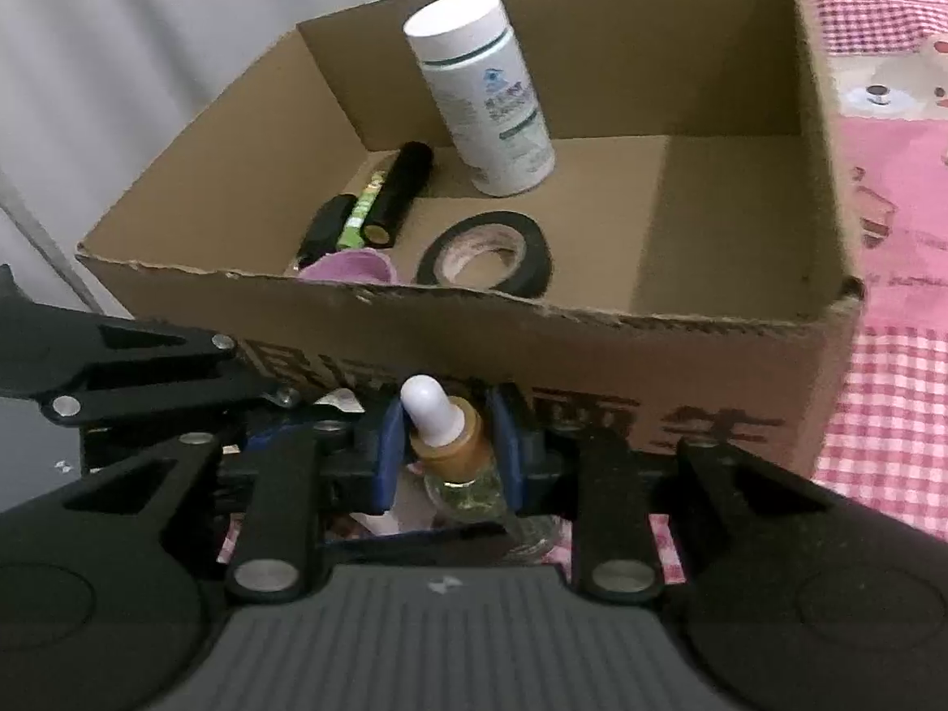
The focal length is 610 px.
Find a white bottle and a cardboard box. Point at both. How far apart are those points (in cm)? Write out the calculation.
White bottle: pixel (461, 36), depth ~ 29.0 cm
Cardboard box: pixel (700, 289), depth ~ 26.9 cm
Gap in the image plane ~ 16.9 cm
Depth gap = 29.0 - 26.9 = 2.1 cm
Total distance = sqrt(gap in the image plane**2 + depth gap**2) = sqrt(16.9**2 + 2.1**2) = 17.0 cm
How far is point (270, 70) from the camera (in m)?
0.380
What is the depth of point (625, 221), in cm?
31.3
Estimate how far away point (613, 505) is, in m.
0.074
